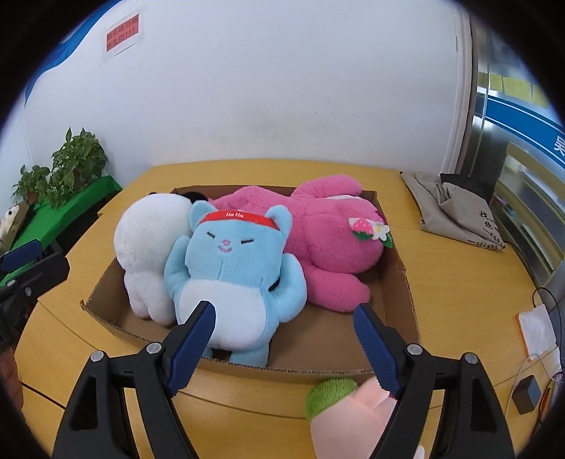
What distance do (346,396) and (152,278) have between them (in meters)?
0.267

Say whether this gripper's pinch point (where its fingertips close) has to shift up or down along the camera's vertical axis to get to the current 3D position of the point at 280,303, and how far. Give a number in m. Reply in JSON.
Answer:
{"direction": "down", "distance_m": 0.031}

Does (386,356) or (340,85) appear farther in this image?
(340,85)

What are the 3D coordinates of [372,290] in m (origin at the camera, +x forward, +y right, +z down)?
(0.325, 0.142, 0.075)

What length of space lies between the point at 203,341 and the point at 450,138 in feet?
3.185

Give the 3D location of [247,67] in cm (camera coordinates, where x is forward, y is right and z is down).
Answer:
(55.5, -12.7, -60.6)

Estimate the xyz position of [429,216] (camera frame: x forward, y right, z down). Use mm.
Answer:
(439, 353, -68)

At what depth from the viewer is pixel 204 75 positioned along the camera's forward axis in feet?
1.885

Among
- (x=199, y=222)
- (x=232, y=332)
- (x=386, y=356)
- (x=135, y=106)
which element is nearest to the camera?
(x=386, y=356)

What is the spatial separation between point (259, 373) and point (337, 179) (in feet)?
1.095

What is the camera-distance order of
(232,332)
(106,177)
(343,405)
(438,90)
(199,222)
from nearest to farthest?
1. (343,405)
2. (232,332)
3. (199,222)
4. (438,90)
5. (106,177)

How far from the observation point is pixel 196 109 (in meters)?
0.670

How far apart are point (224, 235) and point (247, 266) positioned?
0.041 m

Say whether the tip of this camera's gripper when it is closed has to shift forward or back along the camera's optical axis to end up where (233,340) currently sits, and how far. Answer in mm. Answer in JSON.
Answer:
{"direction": "forward", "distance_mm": 77}

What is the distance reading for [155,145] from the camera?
77.8 cm

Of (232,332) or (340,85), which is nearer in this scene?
(232,332)

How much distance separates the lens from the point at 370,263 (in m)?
0.300

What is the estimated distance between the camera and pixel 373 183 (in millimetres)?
628

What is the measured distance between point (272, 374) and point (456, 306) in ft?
1.108

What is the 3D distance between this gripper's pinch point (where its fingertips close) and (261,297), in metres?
0.101

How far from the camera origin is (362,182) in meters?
0.634

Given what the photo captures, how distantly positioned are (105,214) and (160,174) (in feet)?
0.985

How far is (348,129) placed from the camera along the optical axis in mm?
674

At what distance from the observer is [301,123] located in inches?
26.93

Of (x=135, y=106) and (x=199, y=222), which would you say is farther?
(x=135, y=106)

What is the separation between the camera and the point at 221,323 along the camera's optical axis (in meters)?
0.203

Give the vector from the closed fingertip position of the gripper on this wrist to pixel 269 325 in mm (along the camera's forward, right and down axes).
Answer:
(95, -17, 52)
